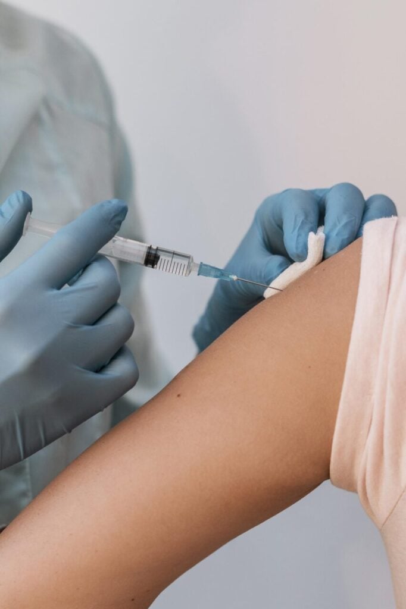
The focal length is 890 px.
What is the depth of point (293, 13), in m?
0.586
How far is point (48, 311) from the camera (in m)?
0.412
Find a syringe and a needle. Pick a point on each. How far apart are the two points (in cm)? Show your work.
Syringe: at (145, 254), depth ≈ 44.0 cm
Needle: at (255, 283), depth ≈ 42.1 cm
Difference in the image plane ≈ 5.5 cm
Depth difference = 44.0 - 42.1 = 1.9 cm
Total distance = √(difference in the image plane² + depth difference²) = √(5.5² + 1.9²) = 5.8 cm
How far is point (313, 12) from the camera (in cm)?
58.3
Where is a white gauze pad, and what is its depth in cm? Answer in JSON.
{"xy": [300, 266], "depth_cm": 42.4}
